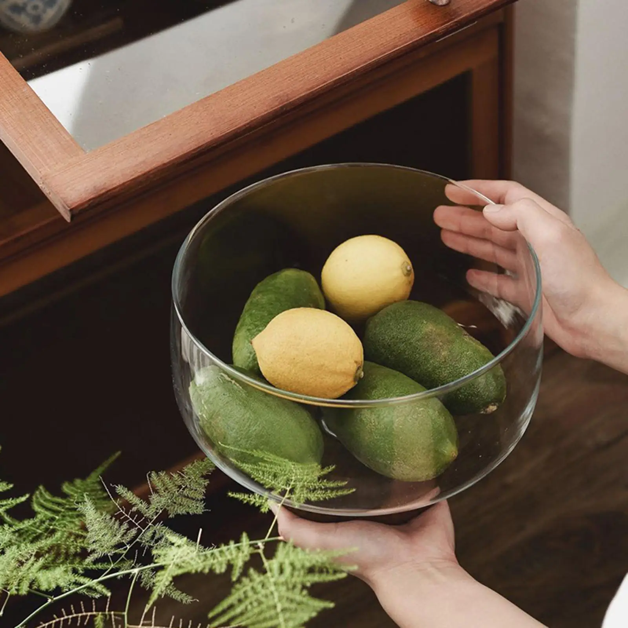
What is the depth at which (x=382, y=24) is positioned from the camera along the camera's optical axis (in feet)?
2.27

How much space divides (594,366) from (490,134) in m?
0.43

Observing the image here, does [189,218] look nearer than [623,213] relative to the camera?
Yes

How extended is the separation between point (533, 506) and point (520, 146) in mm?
495

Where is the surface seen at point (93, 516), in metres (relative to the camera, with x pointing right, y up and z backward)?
(-0.14, -0.13, -0.49)

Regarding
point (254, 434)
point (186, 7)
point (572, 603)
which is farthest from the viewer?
point (572, 603)

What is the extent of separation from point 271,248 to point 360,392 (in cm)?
18

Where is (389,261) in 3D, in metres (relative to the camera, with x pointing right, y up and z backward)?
(0.06, 0.04, -0.62)

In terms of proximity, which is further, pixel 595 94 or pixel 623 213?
pixel 623 213

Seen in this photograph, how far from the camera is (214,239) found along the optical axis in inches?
25.4

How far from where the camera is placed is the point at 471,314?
0.70 meters

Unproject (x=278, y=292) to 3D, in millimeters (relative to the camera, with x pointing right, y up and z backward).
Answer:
(-28, 17, -613)

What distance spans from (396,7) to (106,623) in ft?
2.48

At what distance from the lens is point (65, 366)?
83 centimetres

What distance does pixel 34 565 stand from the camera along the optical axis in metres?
0.46

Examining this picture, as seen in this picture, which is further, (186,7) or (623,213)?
(623,213)

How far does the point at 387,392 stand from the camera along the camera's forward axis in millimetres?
539

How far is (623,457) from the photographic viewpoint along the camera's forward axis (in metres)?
1.05

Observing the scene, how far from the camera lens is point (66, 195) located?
58 cm

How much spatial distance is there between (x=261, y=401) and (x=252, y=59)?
0.35 m

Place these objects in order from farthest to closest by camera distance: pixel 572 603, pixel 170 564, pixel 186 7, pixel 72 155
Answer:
1. pixel 572 603
2. pixel 186 7
3. pixel 72 155
4. pixel 170 564

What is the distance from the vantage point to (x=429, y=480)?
0.53m

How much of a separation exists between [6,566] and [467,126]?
68 cm
